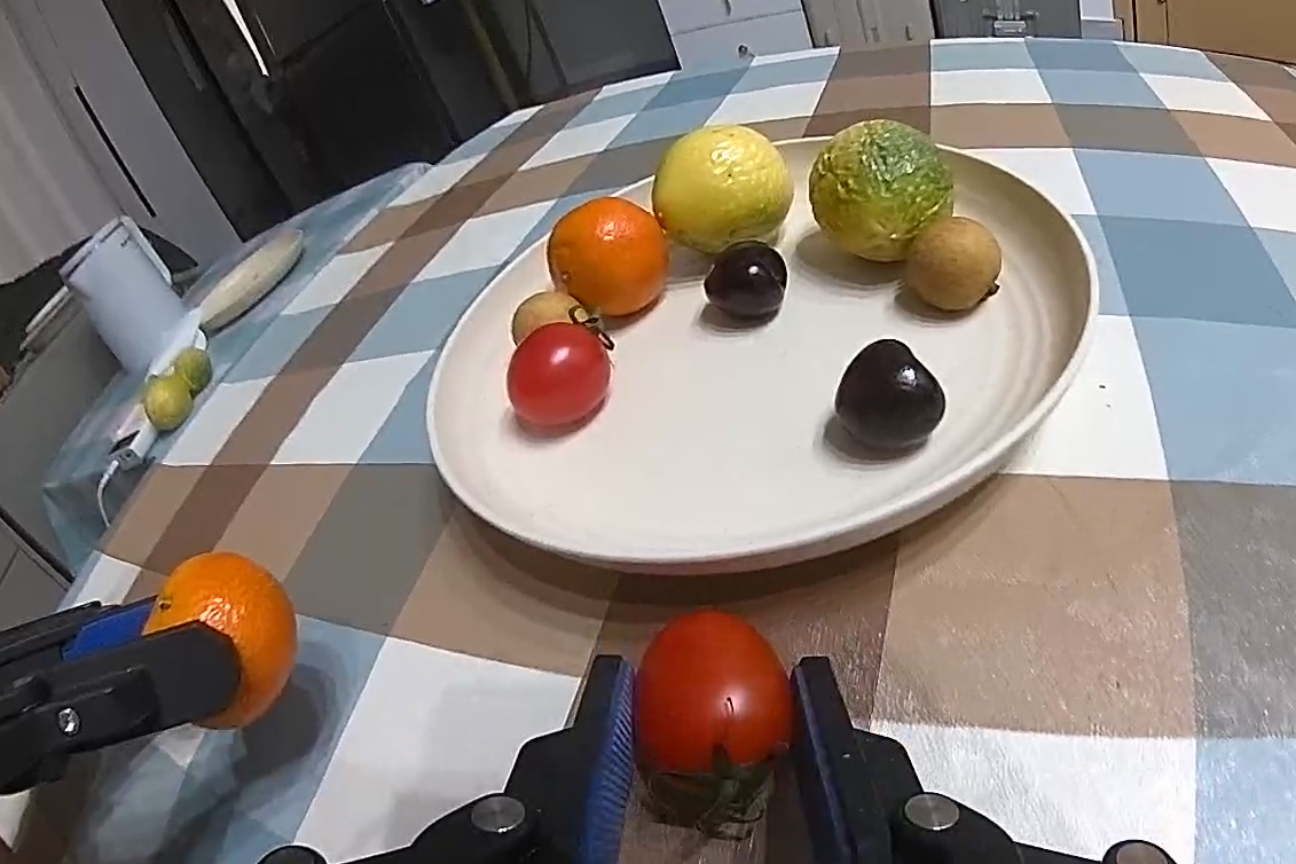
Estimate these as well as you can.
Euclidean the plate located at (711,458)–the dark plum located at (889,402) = 5 centimeters
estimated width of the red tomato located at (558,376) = 3 centimeters
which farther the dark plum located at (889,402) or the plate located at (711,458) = the plate
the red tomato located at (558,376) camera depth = 19 centimeters
